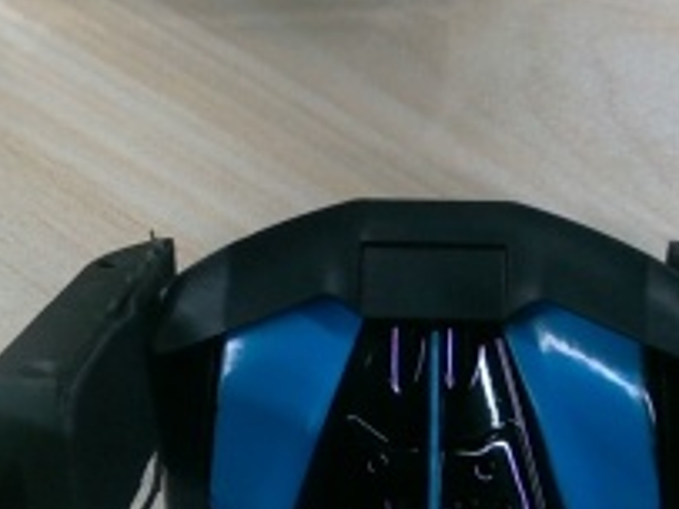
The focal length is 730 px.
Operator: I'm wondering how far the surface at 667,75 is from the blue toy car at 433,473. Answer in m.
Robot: roughly 0.096 m
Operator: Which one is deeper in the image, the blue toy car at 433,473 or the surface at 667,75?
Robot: The surface at 667,75.
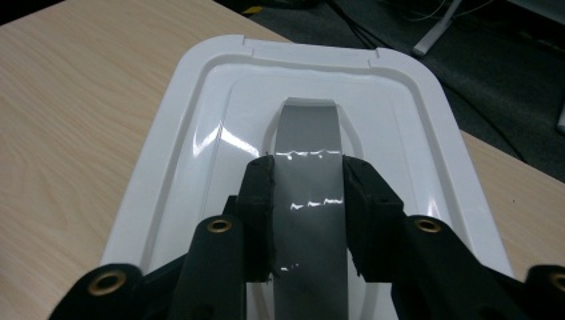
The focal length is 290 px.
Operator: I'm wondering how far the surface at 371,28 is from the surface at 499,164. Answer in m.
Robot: roughly 1.468 m
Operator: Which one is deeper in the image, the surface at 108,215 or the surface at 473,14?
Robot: The surface at 473,14.
